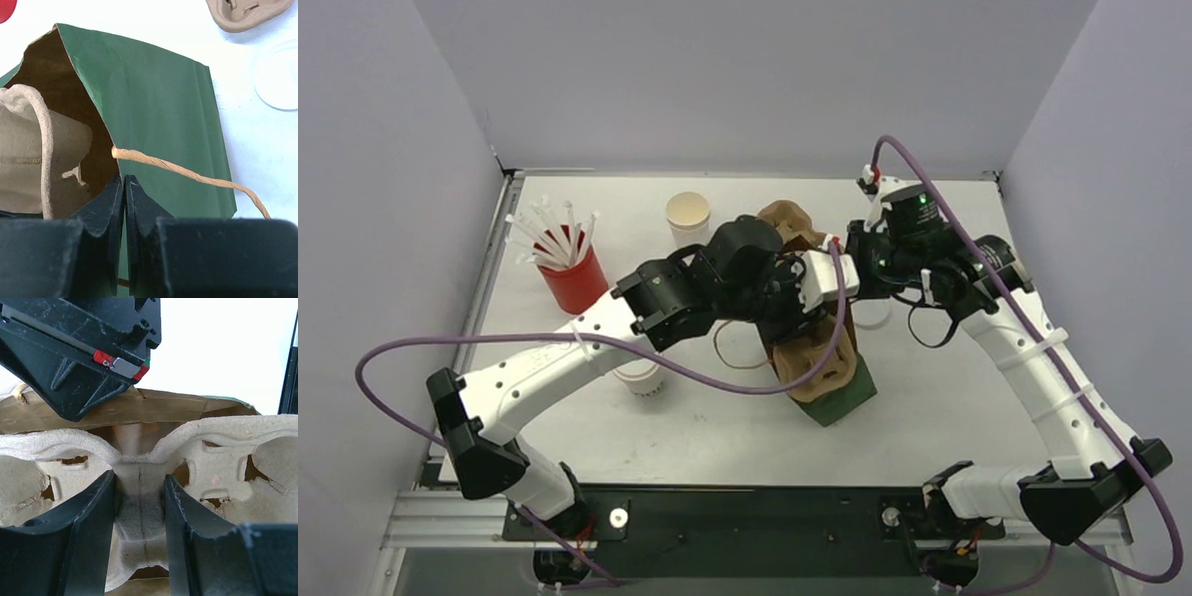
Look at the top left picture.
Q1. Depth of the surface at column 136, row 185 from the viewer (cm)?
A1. 11.9cm.

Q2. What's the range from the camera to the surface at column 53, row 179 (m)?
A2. 0.131m.

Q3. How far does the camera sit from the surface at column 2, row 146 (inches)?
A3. 6.8in.

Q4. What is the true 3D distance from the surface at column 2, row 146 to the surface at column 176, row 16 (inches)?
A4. 13.4in.

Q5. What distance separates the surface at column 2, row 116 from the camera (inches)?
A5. 6.6in.

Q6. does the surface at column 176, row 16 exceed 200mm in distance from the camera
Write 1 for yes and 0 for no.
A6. 1

